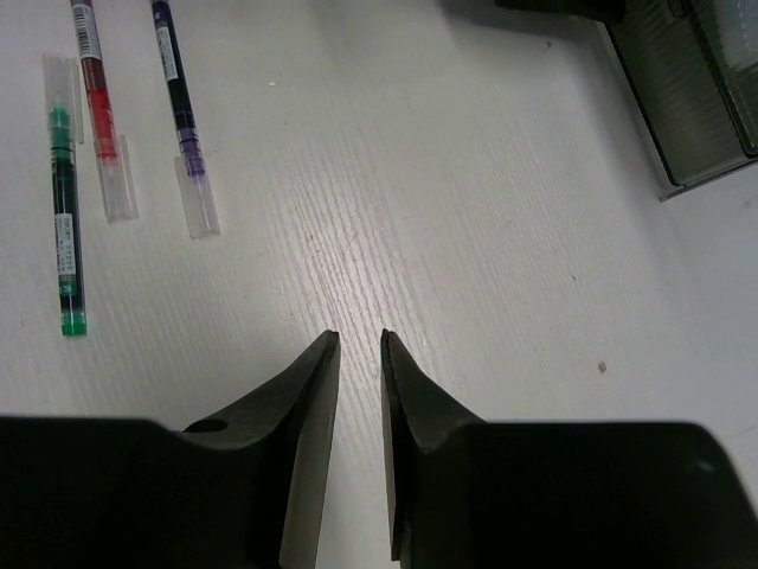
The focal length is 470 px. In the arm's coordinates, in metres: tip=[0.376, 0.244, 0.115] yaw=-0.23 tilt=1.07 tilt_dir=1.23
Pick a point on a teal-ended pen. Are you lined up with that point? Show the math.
Teal-ended pen: at (62, 74)
Spot straight below the gripper: (328, 354)
Gap right in the image ≈ -0.142 m
Gap up in the image ≈ 0.139 m
Image right, in the arm's axes = (cos(yaw), sin(yaw)) = (cos(-0.23), sin(-0.23)) = (0.974, -0.228)
Image up, in the arm's axes = (-sin(yaw), cos(yaw)) = (0.228, 0.974)
Move = gap right · image right + gap up · image up = -0.142 · (0.974, -0.228) + 0.139 · (0.228, 0.974) = (-0.107, 0.168) m
New position = tip + move = (0.376, 0.244) + (-0.107, 0.168) = (0.269, 0.412) m
Length of the move = √((-0.107)² + 0.168²) = 0.199 m
Lined up (within 0.02 m)? 0.199 ≥ 0.02, so no
